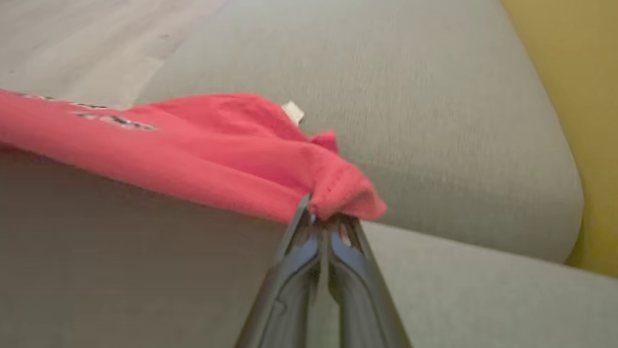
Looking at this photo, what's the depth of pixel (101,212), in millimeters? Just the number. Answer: 240
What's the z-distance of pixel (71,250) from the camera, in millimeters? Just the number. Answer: 215
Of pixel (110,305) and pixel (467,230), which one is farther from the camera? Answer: pixel (467,230)
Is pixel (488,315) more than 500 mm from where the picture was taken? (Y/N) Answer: N
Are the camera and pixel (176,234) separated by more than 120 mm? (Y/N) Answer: Y
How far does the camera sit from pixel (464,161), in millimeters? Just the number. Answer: 361
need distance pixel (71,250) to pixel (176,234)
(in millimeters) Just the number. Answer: 61
